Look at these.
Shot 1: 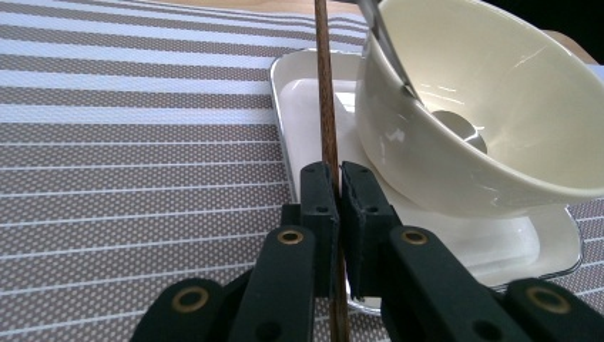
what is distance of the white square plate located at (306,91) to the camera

Roughly 0.191 m.

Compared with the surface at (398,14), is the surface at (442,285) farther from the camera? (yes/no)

no

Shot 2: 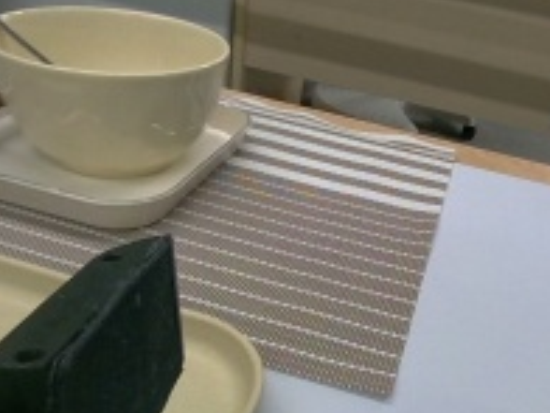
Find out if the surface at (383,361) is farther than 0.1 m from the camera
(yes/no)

yes

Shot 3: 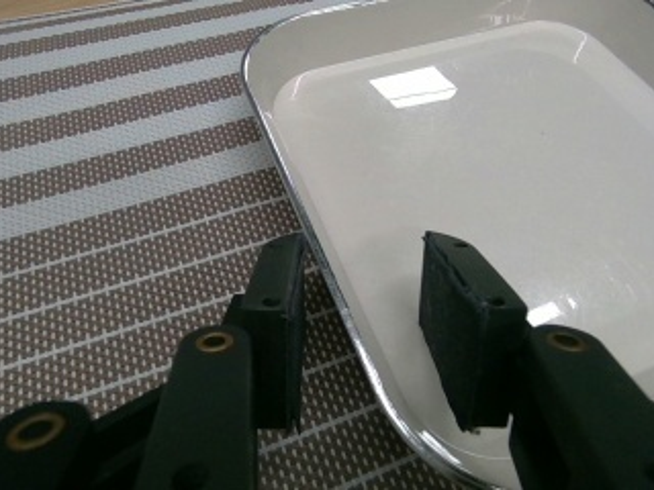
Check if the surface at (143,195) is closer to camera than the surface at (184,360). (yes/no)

no

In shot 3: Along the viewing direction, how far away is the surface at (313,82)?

About 0.154 m from the camera.

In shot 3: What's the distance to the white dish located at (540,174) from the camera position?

0.138 m.

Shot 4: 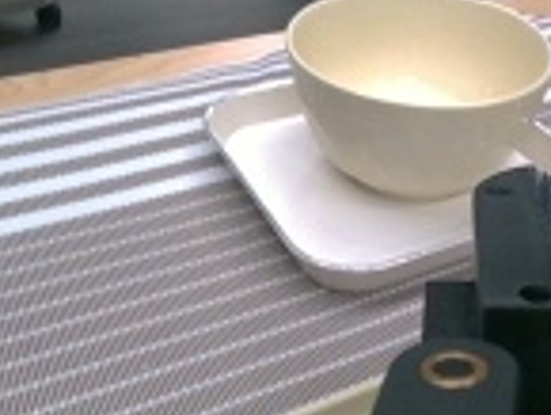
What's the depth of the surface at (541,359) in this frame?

Depth: 0.077 m.

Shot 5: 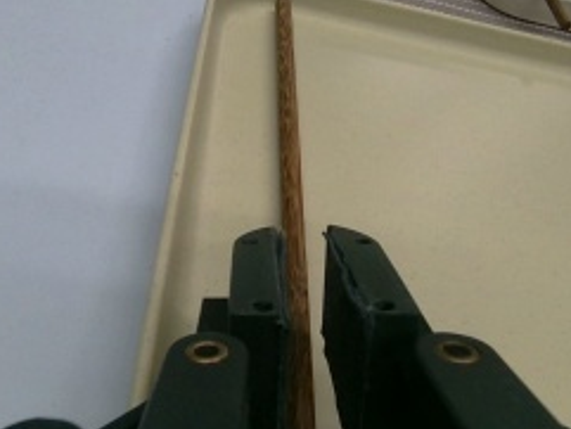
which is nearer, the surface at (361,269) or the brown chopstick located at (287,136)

The surface at (361,269), it seems.

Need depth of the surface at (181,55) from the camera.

That's 0.195 m.

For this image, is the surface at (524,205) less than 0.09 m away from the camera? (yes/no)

no

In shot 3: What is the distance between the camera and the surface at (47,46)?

The surface at (47,46) sits about 0.164 m away.

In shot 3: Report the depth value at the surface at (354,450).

0.097 m from the camera.

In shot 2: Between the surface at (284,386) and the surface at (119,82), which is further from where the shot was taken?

Farther: the surface at (119,82)

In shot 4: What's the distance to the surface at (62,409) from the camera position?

Depth: 0.296 m.

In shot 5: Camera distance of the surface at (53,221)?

It's roughly 0.127 m from the lens.

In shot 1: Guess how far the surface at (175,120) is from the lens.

It's roughly 0.160 m from the lens.

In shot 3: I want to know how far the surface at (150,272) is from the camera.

Maybe 0.117 m.

